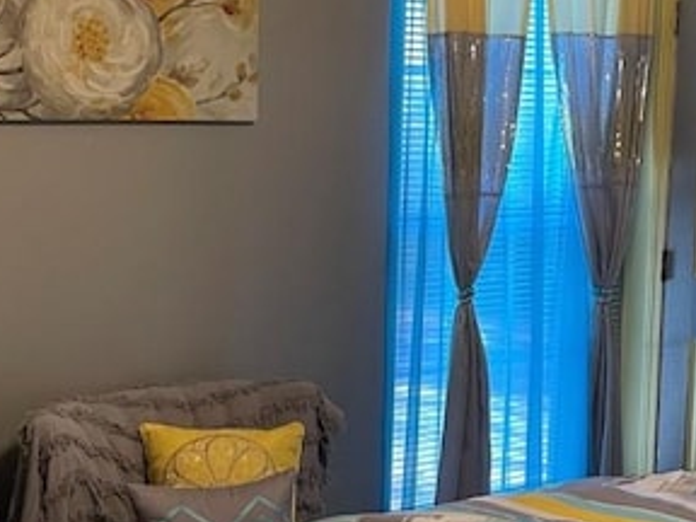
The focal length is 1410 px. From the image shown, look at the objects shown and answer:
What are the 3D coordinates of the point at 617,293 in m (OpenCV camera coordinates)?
(0.80, 0.10, 4.17)

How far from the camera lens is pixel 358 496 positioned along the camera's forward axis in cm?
390

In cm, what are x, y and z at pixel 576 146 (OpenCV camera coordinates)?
(66, -33, 402)

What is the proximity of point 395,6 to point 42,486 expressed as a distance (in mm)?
1550

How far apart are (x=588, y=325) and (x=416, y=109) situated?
2.87ft

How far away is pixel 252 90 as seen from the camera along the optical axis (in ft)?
11.6

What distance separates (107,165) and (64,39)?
0.31 meters

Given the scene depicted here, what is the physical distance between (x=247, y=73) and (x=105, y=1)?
1.35ft

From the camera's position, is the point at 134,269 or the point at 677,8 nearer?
the point at 134,269

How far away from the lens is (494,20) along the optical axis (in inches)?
151

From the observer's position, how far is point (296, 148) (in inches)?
144

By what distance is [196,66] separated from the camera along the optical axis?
11.3 feet

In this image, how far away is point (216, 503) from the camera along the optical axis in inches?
126

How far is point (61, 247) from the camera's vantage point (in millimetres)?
3346

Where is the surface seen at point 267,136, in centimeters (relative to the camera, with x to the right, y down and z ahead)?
(-20, -32, 361)

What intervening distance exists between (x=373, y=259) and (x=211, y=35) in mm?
772

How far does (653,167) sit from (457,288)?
80 cm

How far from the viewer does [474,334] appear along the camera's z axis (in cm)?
388

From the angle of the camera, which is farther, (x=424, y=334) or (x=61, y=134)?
(x=424, y=334)

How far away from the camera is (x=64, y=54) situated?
3.26m
